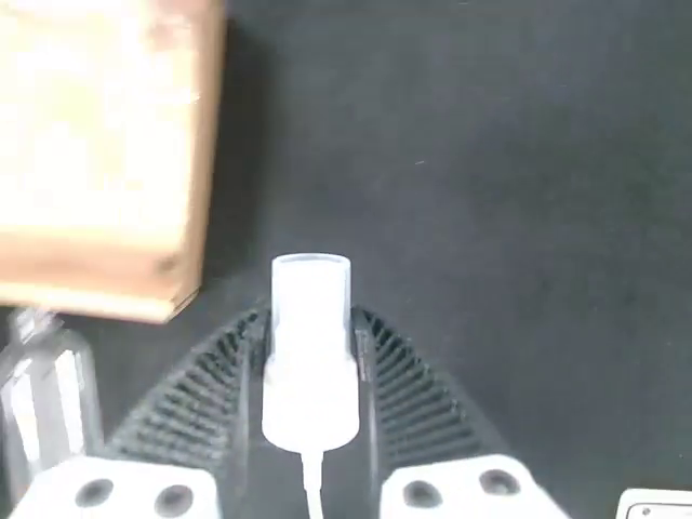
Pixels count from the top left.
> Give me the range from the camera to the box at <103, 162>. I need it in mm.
About 258mm
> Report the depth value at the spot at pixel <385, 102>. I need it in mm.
About 265mm
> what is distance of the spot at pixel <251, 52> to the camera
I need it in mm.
About 260mm
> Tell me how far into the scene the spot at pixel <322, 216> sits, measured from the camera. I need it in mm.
About 270mm
